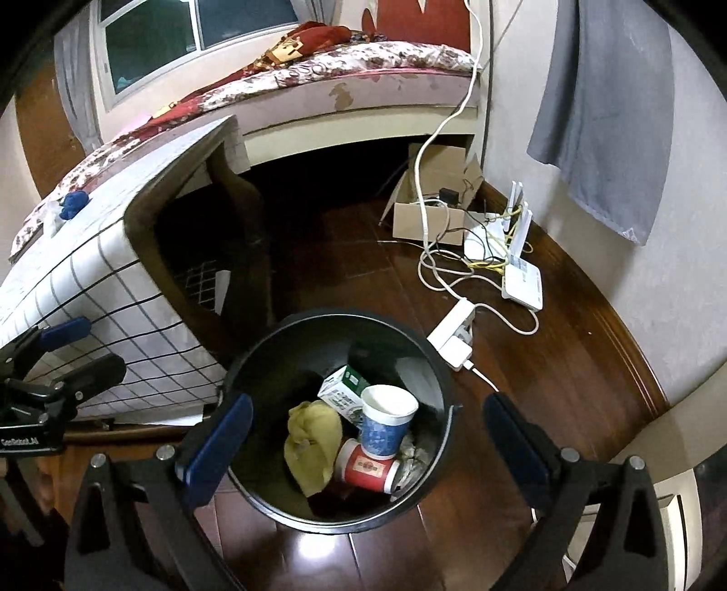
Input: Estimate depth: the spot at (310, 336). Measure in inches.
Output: 13.3 in
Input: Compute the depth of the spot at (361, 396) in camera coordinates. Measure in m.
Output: 0.366 m
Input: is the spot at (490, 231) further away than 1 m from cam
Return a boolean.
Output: false
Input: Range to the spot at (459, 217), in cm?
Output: 67.5 cm
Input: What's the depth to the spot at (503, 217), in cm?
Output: 74.4 cm
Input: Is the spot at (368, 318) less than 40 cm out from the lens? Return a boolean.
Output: true
